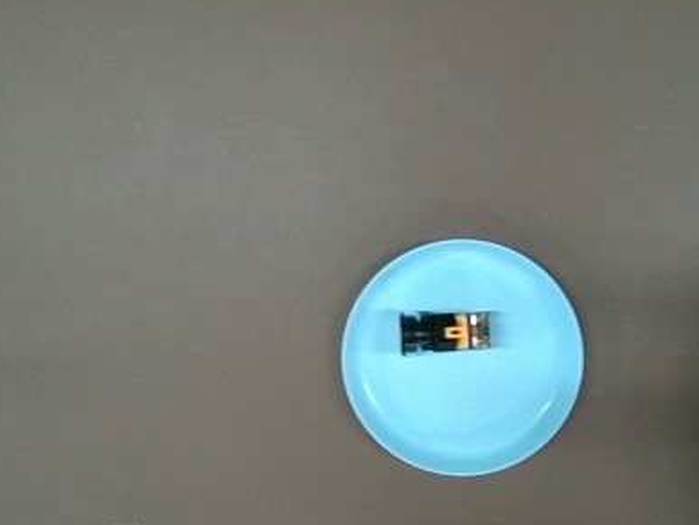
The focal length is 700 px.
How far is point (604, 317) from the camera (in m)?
0.550
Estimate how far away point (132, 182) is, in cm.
56.2
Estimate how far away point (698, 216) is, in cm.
53.7
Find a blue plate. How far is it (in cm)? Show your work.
Location: (455, 414)
Edges: (378, 273), (546, 441)
Span in pixels = sqrt((546 - 378)^2 + (441 - 273)^2) = 238 px
Physical span ≈ 18.6 cm
Depth = focal length * physical span / span in pixels = 700 * 18.6 / 238 = 54.7 cm
